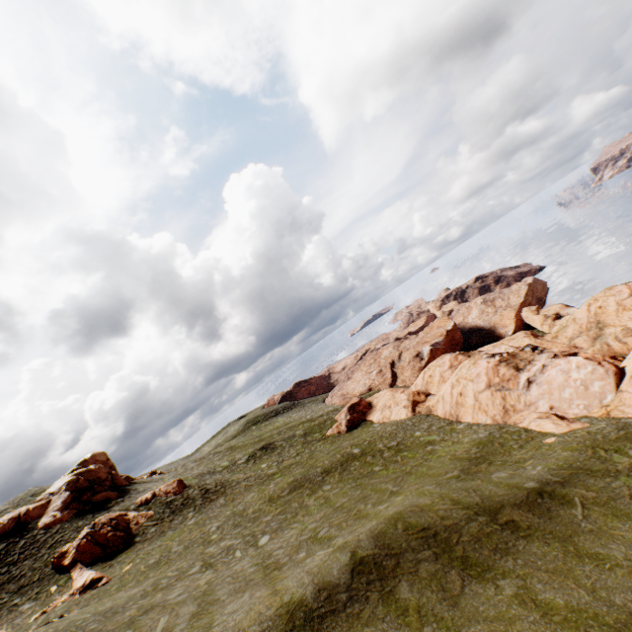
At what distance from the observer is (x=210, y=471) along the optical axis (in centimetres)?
4466

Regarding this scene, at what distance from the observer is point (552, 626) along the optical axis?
9344 mm

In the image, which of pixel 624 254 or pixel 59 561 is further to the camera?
pixel 624 254

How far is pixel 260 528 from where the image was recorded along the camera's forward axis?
83.0ft

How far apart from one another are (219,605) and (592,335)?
52.9 m

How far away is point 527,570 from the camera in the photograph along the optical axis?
38.5ft

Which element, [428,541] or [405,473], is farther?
[405,473]

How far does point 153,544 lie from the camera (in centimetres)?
2941

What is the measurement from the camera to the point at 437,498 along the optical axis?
17328mm

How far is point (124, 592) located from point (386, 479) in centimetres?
2032

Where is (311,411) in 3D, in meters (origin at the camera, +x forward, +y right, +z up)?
(75.69, -1.06, -22.82)

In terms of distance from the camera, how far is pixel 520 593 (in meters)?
10.8

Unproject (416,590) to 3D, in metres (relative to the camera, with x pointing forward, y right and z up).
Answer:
(11.87, 3.76, -10.29)

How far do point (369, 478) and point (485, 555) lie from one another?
16.0 meters

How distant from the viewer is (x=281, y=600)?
12.5 m

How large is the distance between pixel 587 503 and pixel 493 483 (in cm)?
445

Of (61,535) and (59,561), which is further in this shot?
(61,535)

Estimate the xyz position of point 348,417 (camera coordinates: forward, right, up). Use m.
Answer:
(52.31, 5.31, -16.76)

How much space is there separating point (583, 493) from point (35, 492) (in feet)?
182

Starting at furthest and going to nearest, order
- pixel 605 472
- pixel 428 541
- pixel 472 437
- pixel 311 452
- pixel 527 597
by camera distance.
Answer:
pixel 311 452
pixel 472 437
pixel 605 472
pixel 428 541
pixel 527 597

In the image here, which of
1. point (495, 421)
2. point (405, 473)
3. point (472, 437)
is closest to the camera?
point (405, 473)

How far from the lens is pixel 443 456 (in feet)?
87.4

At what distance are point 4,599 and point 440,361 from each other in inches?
2173
